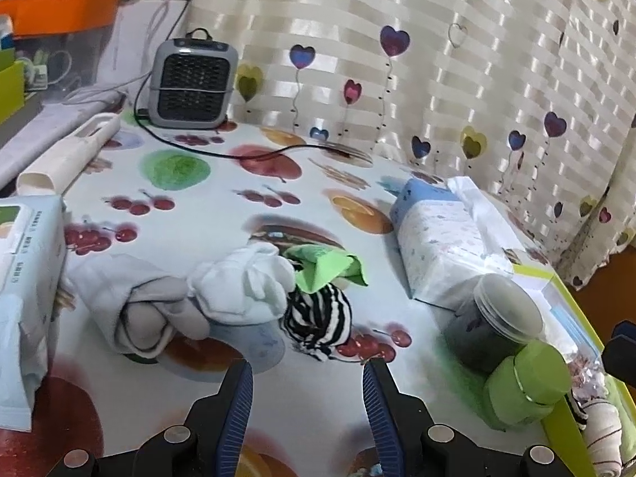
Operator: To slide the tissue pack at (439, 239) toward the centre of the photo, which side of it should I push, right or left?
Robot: Right.
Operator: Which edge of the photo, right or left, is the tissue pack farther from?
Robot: Left.
